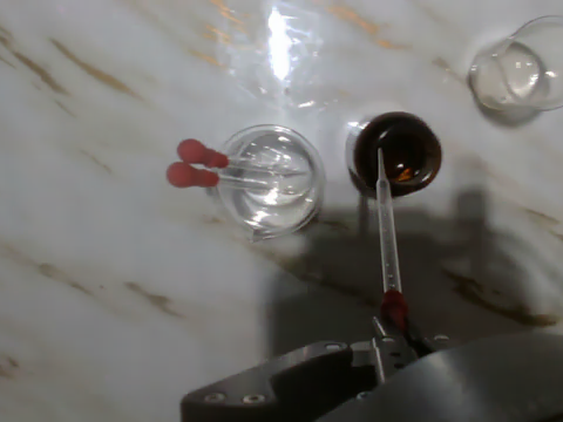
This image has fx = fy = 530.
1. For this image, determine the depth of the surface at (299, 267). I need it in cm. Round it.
43 centimetres.
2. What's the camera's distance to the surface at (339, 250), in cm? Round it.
43 centimetres.
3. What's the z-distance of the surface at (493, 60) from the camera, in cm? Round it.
40 centimetres.
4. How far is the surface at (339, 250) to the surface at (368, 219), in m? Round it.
0.03 metres.
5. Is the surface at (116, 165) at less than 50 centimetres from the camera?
Yes.
